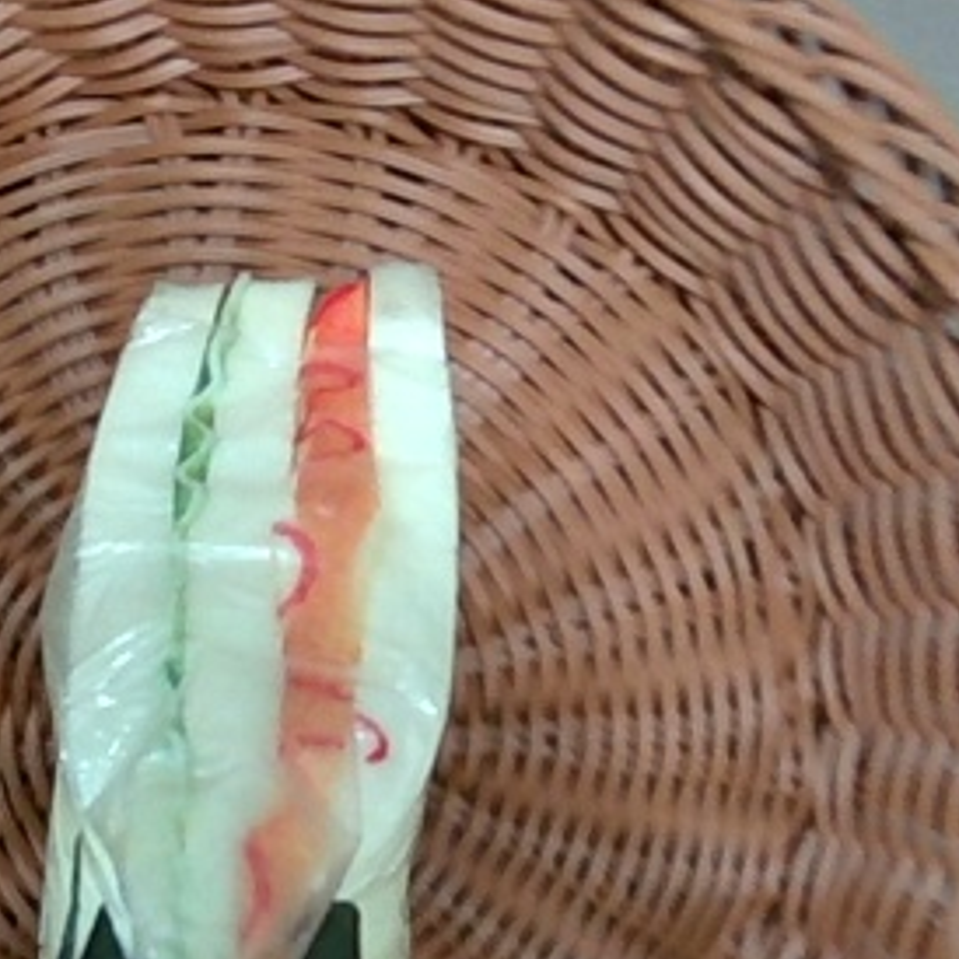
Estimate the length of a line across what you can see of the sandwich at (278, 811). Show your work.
Physical size: about 4.3 cm
Endpoints: (53, 807), (420, 815)
Size in pixels = sqrt((420 - 53)^2 + (815 - 807)^2) = 367 px
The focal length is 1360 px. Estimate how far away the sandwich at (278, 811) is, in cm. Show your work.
Depth = focal length * physical size / size in pixels = 1360 * 4.3 / 367 = 15.9 cm
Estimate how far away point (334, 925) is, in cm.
14.7
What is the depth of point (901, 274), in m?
0.201
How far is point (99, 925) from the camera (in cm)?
14.8
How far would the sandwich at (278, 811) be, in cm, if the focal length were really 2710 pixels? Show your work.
Depth = focal length * physical size / size in pixels = 2710 * 4.3 / 367 = 31.8 cm
